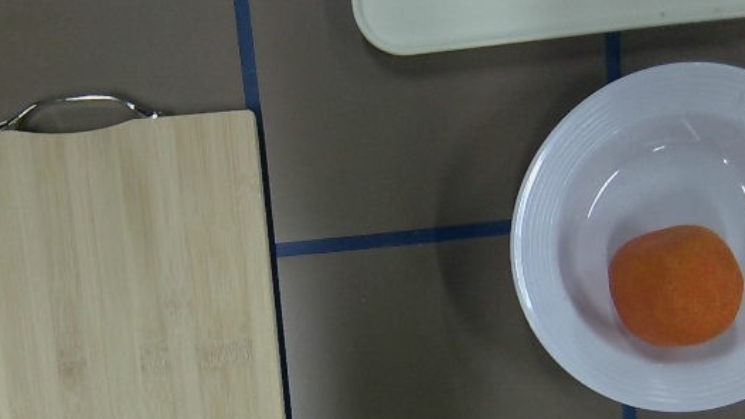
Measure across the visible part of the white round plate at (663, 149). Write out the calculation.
Physical size ≈ 21.3 cm
Edges: (638, 72), (638, 406)
Size in pixels = 406 − 72 = 334 px
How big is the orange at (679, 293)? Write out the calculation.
Physical size ≈ 7.2 cm
Edges: (658, 231), (696, 343)
Size in pixels = √((696 − 658)² + (343 − 231)²) = 118 px
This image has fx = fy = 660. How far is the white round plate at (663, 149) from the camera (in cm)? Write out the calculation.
Depth = focal length × physical size ÷ size in pixels = 660 × 21.3 ÷ 334 = 42.1 cm
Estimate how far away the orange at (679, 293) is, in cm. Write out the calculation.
Depth = focal length × physical size ÷ size in pixels = 660 × 7.2 ÷ 118 = 40.3 cm
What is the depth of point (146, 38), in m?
0.440
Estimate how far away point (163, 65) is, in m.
0.442
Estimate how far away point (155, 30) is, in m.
0.439
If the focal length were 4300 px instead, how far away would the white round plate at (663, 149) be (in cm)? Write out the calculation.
Depth = focal length × physical size ÷ size in pixels = 4300 × 21.3 ÷ 334 = 274.2 cm
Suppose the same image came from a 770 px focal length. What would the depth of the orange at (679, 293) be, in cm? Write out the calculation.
Depth = focal length × physical size ÷ size in pixels = 770 × 7.2 ÷ 118 = 47.0 cm
